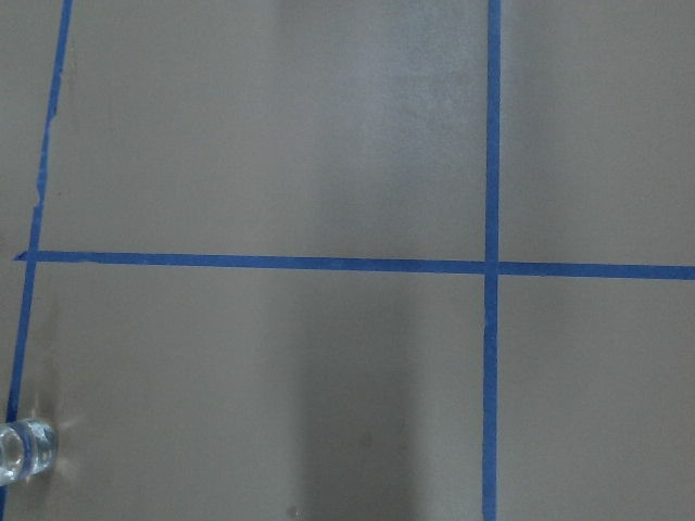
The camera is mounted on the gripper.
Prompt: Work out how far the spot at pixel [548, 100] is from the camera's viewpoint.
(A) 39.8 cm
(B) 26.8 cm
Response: (A) 39.8 cm

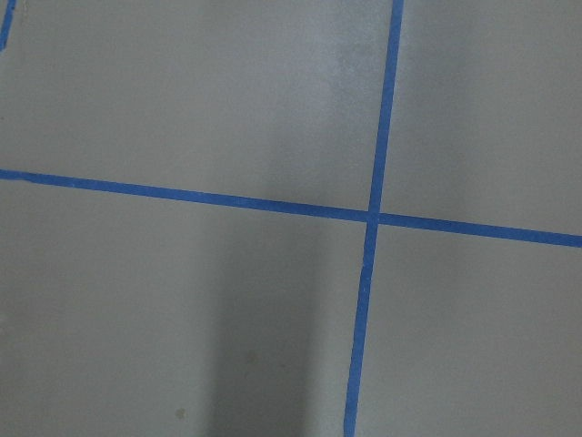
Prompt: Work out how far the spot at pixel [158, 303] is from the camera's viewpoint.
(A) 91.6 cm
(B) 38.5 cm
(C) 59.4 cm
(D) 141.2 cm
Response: (B) 38.5 cm

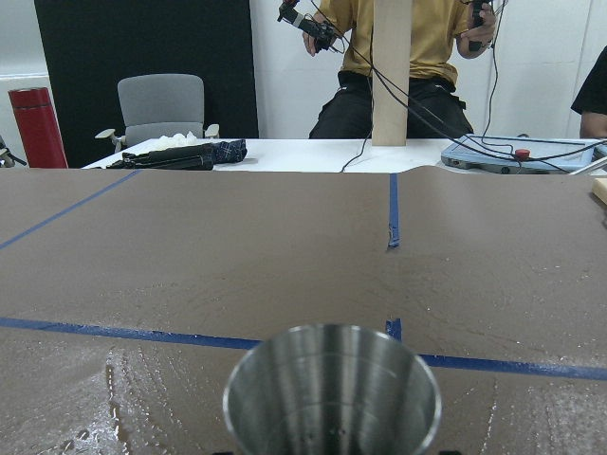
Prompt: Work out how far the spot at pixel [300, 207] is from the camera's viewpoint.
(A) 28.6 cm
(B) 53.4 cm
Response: (B) 53.4 cm

